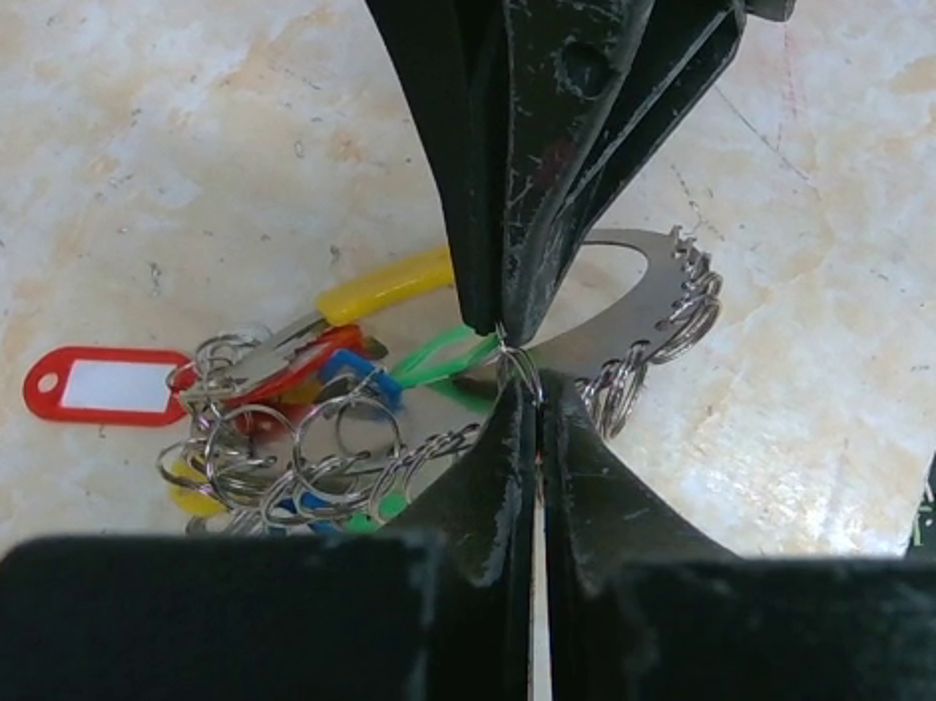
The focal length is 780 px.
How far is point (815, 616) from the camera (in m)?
0.032
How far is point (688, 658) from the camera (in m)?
0.031
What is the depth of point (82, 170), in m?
0.249
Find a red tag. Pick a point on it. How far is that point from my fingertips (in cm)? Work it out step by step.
Where the fingertips would meet: pixel (544, 402), depth: about 14.9 cm
Red tag: pixel (76, 385), depth: about 21.7 cm
Ahead = object depth - fingertip depth = 21.7 - 14.9 = 6.8 cm
Right of the fingertips: about -13.1 cm
Down from the fingertips: about 0.4 cm
Straight-line distance = sqrt(ahead^2 + right^2 + down^2) = sqrt(6.8^2 + (-13.1)^2 + 0.4^2) = 14.8 cm
